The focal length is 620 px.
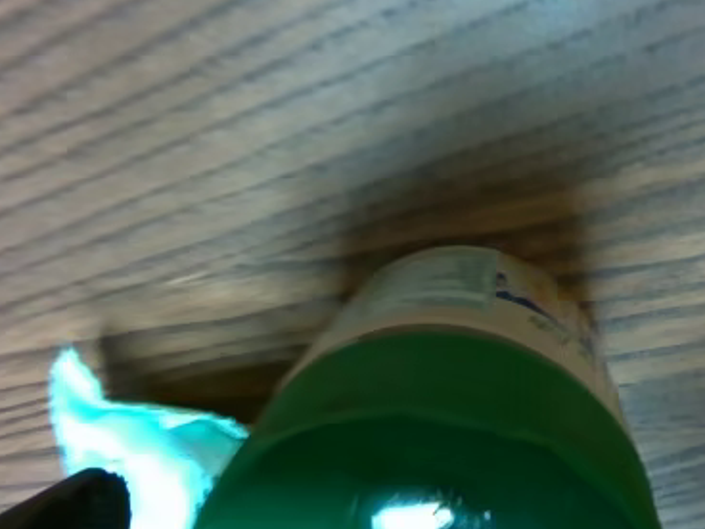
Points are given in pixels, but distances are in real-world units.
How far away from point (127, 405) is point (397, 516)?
9.9cm

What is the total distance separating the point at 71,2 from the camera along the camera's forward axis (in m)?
0.156

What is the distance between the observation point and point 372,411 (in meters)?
0.073

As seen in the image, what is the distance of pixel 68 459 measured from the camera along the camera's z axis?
159mm

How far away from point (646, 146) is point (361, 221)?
0.225ft

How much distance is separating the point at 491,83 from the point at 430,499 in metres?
0.099

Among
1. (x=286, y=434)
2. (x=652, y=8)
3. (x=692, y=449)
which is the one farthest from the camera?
(x=692, y=449)

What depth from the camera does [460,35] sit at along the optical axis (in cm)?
13.7

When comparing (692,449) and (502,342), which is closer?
(502,342)

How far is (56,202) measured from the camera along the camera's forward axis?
0.171m

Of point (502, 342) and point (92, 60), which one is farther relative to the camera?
point (92, 60)

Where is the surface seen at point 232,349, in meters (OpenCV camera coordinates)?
(-0.031, 0.023, 0.170)

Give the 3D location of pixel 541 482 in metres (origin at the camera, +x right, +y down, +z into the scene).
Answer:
(0.022, 0.025, 0.068)

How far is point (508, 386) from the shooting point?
76 mm

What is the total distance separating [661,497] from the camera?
0.499ft

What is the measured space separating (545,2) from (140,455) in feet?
0.446

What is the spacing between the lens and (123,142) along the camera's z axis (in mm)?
162

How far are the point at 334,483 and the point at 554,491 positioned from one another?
2.6 cm

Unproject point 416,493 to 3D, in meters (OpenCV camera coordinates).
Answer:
(0.007, 0.026, 0.070)

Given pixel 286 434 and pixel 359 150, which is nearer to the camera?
pixel 286 434

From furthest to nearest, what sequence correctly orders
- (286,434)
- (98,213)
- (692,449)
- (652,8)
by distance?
1. (98,213)
2. (692,449)
3. (652,8)
4. (286,434)

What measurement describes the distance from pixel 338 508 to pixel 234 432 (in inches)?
3.10

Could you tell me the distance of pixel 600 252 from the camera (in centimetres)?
14.1
